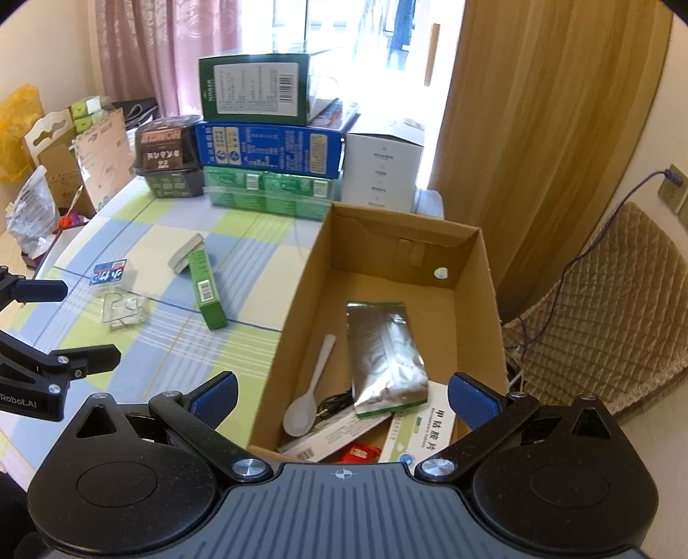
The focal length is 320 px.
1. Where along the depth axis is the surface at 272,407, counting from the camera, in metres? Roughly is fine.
0.31 metres
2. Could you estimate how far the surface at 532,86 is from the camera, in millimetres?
489 millimetres
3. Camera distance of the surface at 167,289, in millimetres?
506 millimetres
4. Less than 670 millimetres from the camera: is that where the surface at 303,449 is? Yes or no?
Yes
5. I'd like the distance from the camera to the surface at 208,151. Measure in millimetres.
560 millimetres
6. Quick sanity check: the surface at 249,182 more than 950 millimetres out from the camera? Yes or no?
No
